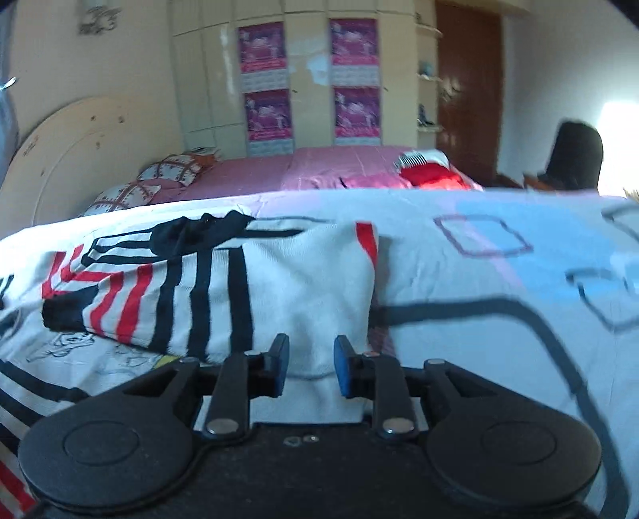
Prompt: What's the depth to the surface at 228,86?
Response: 7.1 feet

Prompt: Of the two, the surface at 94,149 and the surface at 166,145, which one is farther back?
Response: the surface at 166,145

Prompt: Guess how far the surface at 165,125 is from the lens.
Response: 6.6 feet

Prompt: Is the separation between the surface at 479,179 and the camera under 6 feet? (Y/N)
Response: N

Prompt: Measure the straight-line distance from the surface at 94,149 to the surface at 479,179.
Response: 11.9 feet

